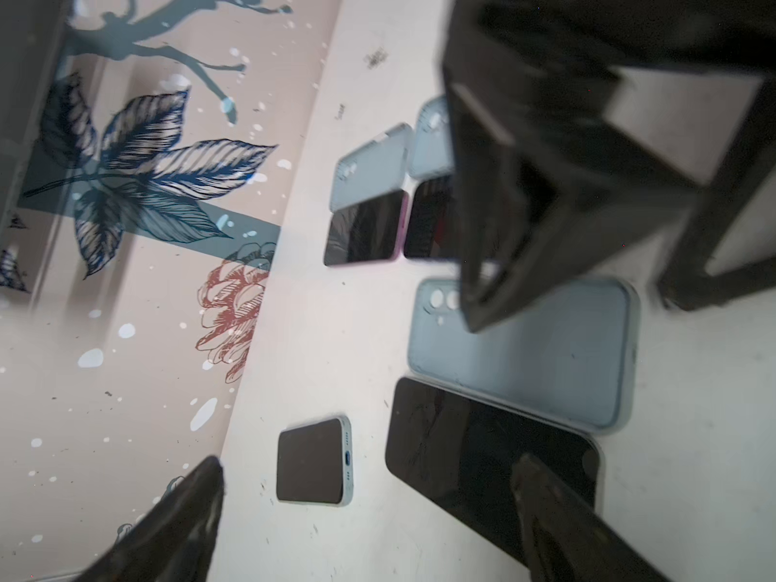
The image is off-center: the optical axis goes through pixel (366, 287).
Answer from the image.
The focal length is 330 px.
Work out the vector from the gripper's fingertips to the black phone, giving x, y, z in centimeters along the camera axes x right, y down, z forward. (7.2, 4.9, 10.9)
